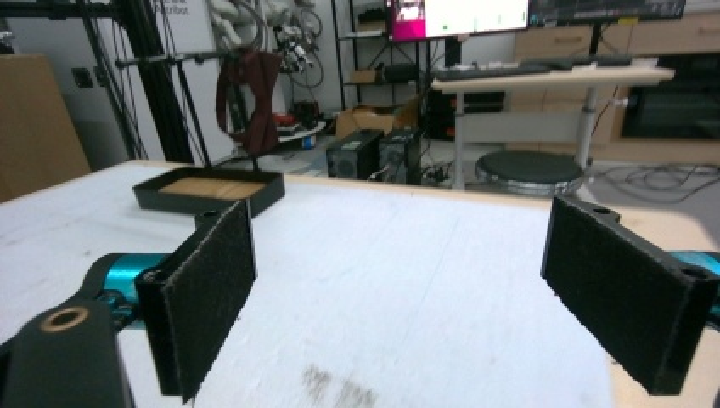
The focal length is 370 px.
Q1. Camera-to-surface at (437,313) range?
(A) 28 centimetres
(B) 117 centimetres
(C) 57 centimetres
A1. (A) 28 centimetres

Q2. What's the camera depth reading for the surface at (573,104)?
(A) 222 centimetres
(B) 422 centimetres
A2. (A) 222 centimetres

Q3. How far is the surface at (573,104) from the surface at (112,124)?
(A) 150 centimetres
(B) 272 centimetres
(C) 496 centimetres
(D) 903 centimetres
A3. (B) 272 centimetres

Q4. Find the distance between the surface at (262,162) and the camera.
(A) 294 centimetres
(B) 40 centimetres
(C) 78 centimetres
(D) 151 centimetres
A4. (A) 294 centimetres

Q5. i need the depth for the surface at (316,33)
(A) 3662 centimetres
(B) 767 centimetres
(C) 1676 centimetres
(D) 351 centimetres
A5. (D) 351 centimetres

